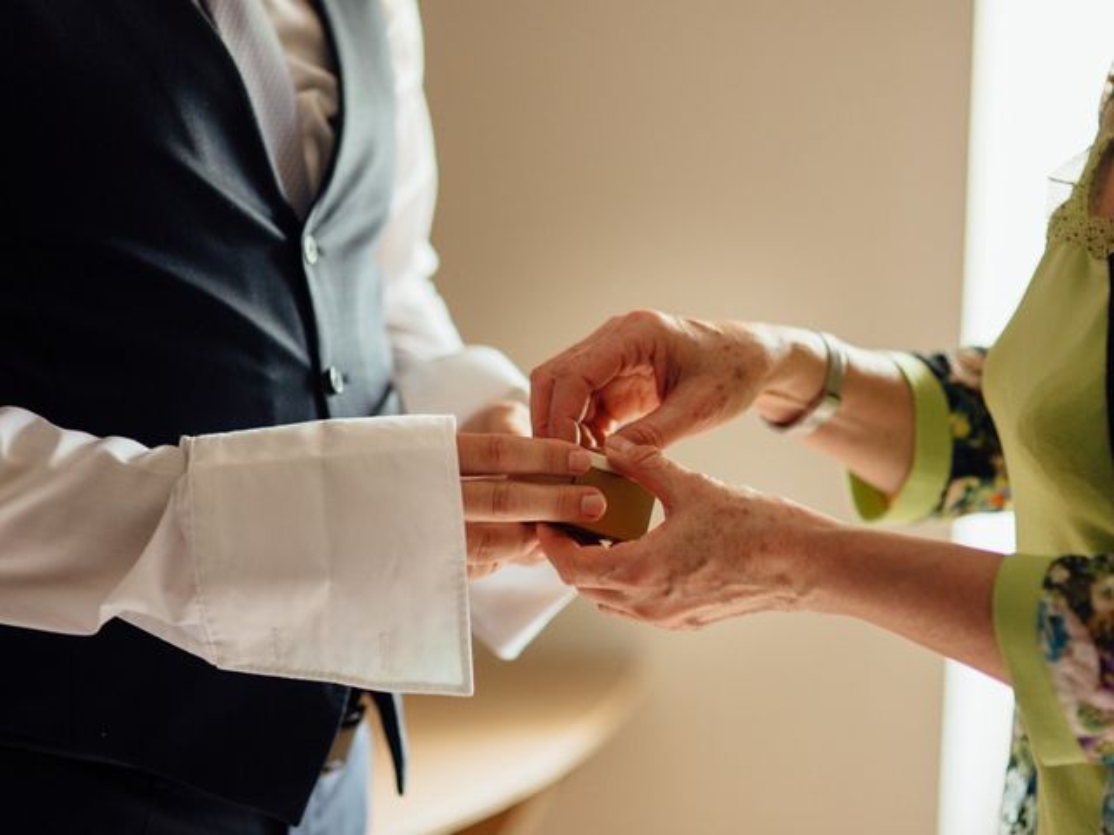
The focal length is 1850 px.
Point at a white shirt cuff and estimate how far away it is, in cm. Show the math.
Position in the image: (333, 552)
Edge pixels: (187, 447), (469, 639)
Apparent span = sqrt((469 - 187)^2 + (639 - 447)^2) = 341 px
Actual span: about 16.5 cm
Distance = focal length * actual span / apparent span = 1850 * 16.5 / 341 = 89.5 cm
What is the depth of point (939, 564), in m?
0.903
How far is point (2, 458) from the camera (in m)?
0.877
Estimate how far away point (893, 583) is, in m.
0.910
